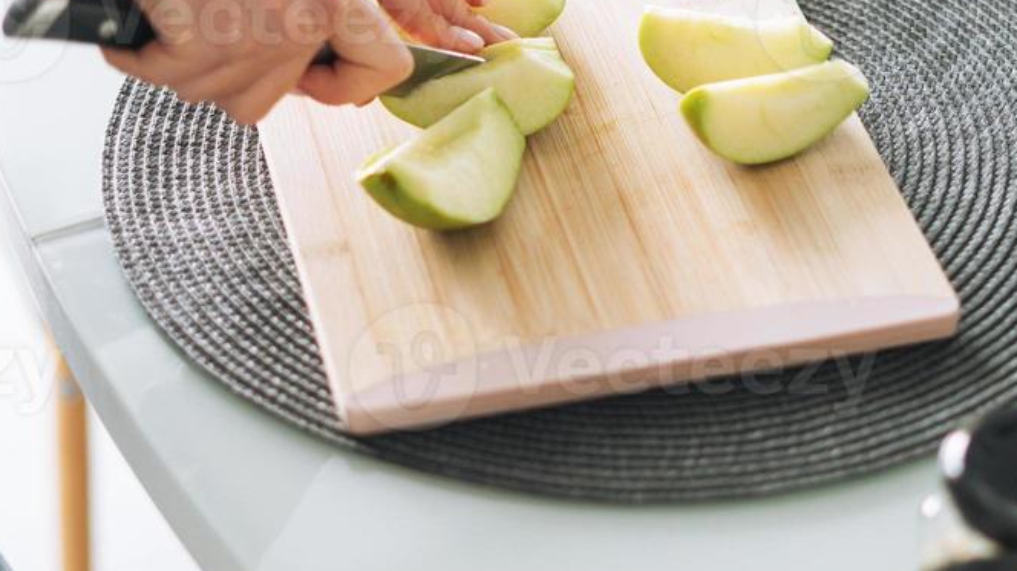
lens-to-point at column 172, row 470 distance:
99.7cm
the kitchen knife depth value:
102.7cm
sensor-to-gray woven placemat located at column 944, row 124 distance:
110.6cm
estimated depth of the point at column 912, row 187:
108.0cm
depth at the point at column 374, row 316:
102.7cm
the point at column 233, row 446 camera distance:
100.5cm
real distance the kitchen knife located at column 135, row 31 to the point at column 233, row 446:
14.0cm
